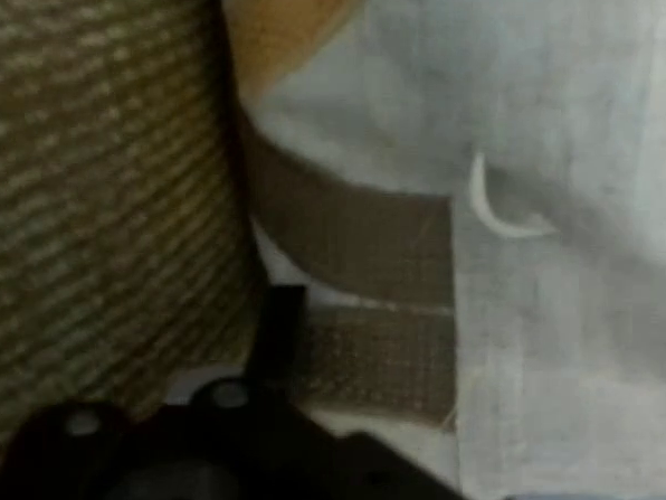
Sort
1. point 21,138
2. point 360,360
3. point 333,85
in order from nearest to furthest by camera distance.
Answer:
1. point 21,138
2. point 333,85
3. point 360,360

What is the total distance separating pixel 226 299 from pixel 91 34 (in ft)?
0.182

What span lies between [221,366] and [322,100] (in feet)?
0.161

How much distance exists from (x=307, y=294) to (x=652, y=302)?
0.208ft

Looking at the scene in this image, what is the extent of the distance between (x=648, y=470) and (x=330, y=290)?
0.237 feet

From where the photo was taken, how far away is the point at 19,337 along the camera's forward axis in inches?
4.42

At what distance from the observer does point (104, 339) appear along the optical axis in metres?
0.125

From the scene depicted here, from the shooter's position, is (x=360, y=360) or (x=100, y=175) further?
(x=360, y=360)

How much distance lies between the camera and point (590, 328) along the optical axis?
15.0 centimetres

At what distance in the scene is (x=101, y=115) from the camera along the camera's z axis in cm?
12.1

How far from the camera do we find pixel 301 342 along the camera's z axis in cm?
15.0

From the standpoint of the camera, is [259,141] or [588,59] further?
[259,141]

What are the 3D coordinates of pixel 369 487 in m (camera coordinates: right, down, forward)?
(0.004, 0.026, 0.090)

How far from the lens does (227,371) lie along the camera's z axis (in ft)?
0.470

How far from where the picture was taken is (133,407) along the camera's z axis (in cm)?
13.2

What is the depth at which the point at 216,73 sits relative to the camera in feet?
0.489

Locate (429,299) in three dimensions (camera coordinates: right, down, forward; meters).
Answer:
(0.018, 0.009, 0.152)

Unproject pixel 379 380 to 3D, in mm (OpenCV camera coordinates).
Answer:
(9, 25, 158)

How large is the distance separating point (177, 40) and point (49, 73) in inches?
1.15

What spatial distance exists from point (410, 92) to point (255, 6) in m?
0.030

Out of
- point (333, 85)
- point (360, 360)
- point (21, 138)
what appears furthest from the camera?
point (360, 360)

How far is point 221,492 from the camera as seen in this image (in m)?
0.115
